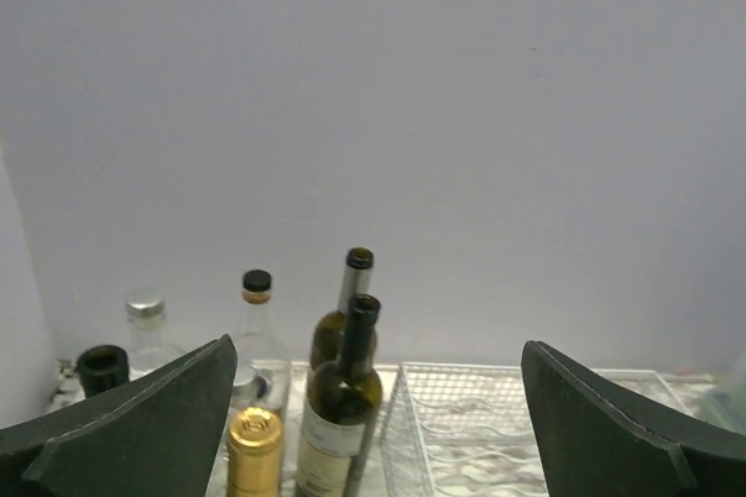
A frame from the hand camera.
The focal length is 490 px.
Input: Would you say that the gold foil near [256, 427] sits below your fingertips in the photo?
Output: yes
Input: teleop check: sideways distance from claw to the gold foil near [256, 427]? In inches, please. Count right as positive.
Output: -2.7
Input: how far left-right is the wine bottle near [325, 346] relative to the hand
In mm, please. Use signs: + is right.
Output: -74
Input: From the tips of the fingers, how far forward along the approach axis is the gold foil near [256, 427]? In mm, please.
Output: 27
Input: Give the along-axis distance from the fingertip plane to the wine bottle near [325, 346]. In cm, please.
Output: 21.2
